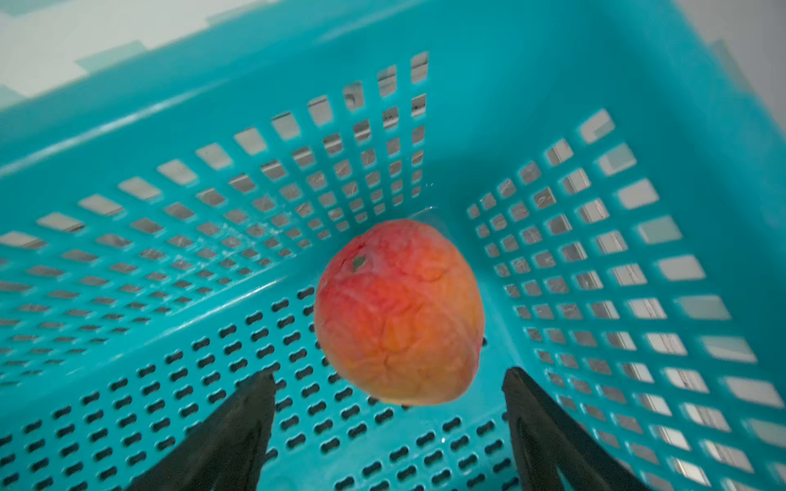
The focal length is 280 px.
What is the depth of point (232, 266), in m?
0.130
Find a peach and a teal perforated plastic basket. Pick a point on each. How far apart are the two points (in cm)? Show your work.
Peach: pixel (399, 319), depth ≈ 9.0 cm
Teal perforated plastic basket: pixel (552, 127), depth ≈ 9.4 cm
Gap in the image plane ≈ 8.0 cm
Depth gap = 9.4 - 9.0 = 0.4 cm
Straight-line distance = √(gap in the image plane² + depth gap²) = √(8.0² + 0.4²) = 8.0 cm
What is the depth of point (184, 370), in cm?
14.9
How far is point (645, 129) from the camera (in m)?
0.073
